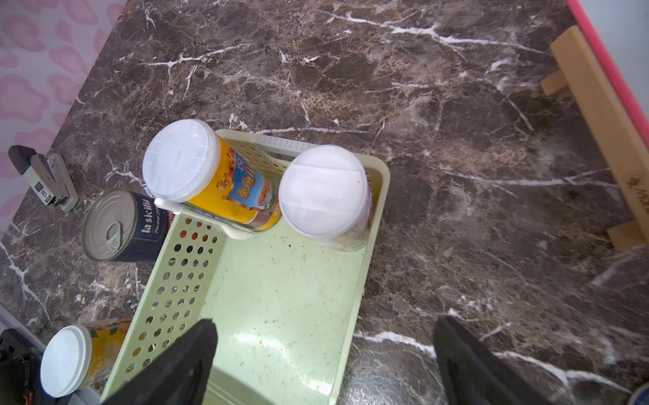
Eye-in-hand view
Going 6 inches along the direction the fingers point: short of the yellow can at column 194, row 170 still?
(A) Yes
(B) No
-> B
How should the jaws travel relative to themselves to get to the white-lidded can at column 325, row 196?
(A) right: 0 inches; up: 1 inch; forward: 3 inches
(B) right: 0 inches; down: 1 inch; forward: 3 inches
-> A
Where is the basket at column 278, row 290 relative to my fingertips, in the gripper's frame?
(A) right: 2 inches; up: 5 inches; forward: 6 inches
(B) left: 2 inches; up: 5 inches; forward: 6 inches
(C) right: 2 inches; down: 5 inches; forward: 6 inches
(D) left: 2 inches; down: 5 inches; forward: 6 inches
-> D
